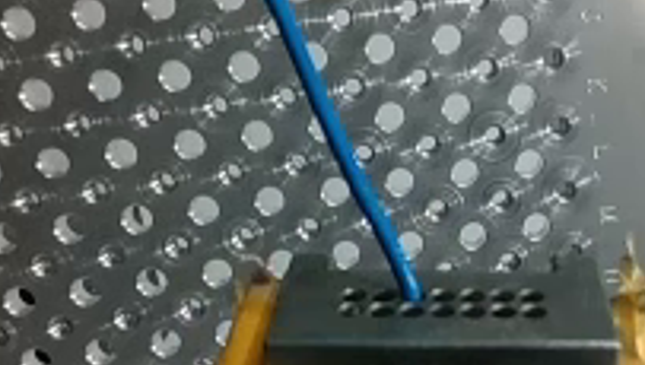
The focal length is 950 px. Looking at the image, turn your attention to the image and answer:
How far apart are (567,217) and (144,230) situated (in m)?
0.135

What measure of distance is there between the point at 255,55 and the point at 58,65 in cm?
5.7

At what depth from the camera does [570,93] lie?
12.00 inches

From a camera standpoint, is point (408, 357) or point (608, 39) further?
point (608, 39)

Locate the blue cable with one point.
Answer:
(316, 93)

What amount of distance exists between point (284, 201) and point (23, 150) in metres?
0.077

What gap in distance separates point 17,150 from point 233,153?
0.206 ft

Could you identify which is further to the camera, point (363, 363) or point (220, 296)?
point (220, 296)

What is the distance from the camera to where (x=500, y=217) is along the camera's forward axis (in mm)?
305

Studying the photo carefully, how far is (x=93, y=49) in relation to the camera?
0.296 metres

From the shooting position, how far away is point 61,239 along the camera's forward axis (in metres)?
0.306

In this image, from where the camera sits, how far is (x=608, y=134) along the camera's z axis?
306mm

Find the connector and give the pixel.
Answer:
(436, 306)

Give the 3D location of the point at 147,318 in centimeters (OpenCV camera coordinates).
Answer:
(-5.5, 4.4, 31.0)

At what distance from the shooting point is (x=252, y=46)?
295mm

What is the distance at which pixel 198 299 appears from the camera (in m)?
0.309

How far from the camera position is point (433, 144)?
30.3cm

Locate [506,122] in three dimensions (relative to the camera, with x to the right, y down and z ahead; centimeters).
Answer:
(5.8, -1.9, 30.2)
